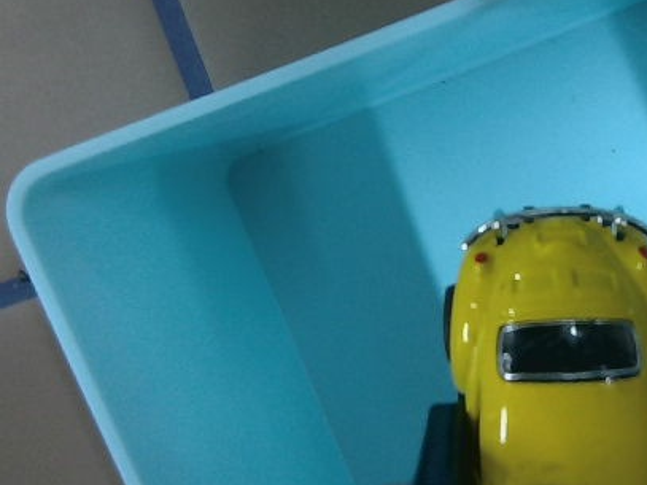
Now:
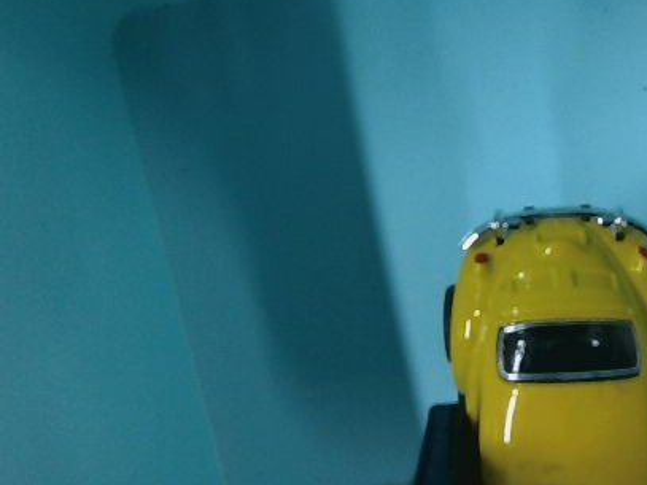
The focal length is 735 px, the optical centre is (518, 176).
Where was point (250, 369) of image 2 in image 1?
[357, 401]
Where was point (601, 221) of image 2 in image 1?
moved
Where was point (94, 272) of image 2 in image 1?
[243, 348]
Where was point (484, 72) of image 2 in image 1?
[492, 158]
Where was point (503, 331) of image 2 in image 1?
moved
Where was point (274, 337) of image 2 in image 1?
[371, 375]
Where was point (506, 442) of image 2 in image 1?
moved
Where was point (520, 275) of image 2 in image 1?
moved
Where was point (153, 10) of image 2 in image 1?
[250, 153]
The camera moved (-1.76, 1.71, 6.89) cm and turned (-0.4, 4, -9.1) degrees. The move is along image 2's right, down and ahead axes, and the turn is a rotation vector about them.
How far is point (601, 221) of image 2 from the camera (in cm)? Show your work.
Same point in image 1: it moved, so can't triangulate
Estimated depth ≈ 15.6 cm
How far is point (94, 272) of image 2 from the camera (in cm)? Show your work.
Same point in image 1: (243, 348)
Lens distortion: small
With the camera's turn undone = (243, 348) rotated by (0.4, -4, 9.1) degrees = (159, 297)
Parallax in x = 159 - 94 = 65 px
Pixels from centre = 159 - 518 = -359 px
Depth = (focal length × move right - pixels from centre × move ahead) / parallax = (735 × (-1.76) - (-359) × 6.89) / 65 = (-1293.6 - (-2473.51)) / 65 = 1179.91 / 65 = 18.2 cm
